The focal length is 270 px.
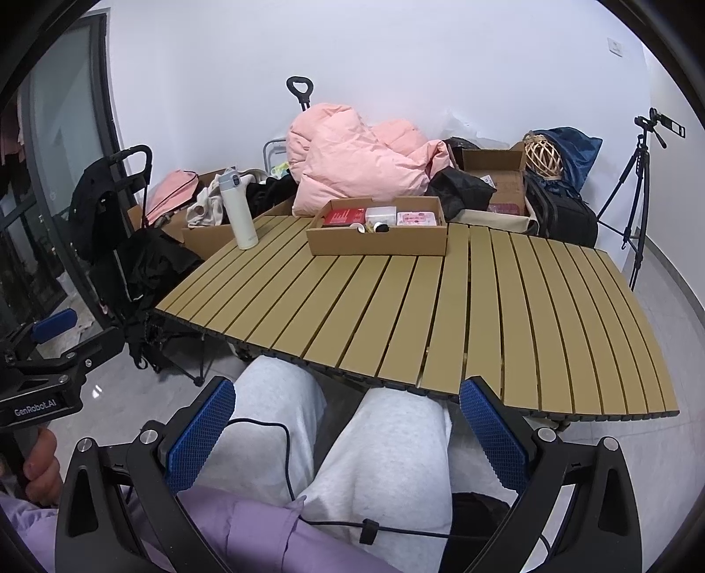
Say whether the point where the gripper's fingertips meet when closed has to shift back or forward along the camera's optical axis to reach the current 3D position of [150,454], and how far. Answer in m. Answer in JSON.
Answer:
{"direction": "back", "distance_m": 0.074}

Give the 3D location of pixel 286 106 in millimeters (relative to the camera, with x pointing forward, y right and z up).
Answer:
(1089, -308, 963)

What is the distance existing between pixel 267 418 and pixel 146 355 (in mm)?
842

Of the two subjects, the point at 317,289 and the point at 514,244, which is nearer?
the point at 317,289

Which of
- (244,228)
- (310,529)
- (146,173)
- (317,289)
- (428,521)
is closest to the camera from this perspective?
(310,529)

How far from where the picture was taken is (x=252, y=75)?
1002mm

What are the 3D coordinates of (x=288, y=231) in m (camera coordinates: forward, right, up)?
(0.780, -0.177, 0.202)

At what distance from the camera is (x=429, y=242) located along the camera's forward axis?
21.52 inches

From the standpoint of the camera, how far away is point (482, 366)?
0.340m

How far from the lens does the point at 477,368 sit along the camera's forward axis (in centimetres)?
34.1

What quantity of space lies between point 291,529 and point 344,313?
1.150ft

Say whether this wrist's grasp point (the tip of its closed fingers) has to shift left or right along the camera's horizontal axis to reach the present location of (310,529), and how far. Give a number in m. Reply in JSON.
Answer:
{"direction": "left", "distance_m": 0.032}

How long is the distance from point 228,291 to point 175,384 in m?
0.732

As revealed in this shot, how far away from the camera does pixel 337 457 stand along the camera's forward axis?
29.3 cm

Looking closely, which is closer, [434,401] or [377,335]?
[434,401]

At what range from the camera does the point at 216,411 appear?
90 mm

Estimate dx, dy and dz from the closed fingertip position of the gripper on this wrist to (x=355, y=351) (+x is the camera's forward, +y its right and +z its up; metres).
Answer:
(0.269, 0.010, -0.041)

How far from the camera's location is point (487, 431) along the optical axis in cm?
8.1

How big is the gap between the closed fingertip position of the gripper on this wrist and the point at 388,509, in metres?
0.193

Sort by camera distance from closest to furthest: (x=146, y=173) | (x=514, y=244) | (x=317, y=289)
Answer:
1. (x=317, y=289)
2. (x=514, y=244)
3. (x=146, y=173)

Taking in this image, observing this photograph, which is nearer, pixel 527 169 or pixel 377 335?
pixel 377 335

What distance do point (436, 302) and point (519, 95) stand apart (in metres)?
1.052

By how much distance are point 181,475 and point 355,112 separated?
1.018 metres

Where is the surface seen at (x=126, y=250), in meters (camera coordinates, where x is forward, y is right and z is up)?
(0.830, -0.910, 0.201)

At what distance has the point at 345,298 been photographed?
49.7cm

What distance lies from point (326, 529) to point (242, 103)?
5.545 feet

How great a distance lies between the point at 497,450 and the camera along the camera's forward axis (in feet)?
0.240
